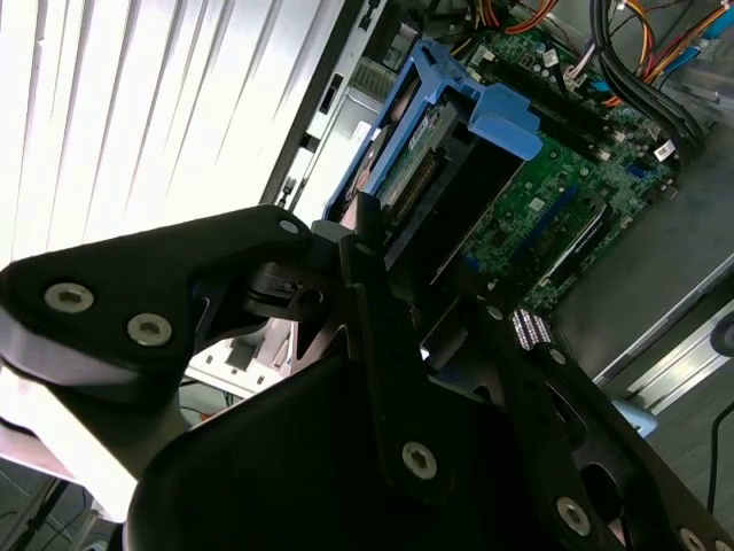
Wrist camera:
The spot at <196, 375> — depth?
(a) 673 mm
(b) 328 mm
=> a
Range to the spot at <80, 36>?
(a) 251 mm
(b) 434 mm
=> b
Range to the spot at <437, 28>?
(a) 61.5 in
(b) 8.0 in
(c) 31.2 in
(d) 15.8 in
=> d
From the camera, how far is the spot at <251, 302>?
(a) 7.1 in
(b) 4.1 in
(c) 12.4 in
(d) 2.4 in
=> b
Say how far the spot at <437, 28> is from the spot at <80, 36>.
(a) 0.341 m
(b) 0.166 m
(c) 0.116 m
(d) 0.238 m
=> a
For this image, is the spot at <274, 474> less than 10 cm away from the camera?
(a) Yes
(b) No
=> a
